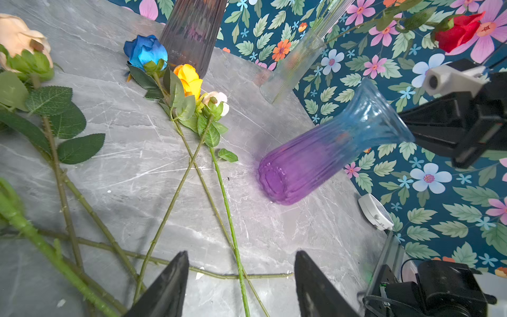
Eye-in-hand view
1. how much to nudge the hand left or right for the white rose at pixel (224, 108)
left by 3.3 centimeters
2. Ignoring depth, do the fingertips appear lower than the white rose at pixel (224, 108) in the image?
yes
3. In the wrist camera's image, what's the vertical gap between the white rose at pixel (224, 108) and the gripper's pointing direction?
up by 1.9 centimeters
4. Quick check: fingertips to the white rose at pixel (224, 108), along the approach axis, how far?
29.1 centimeters
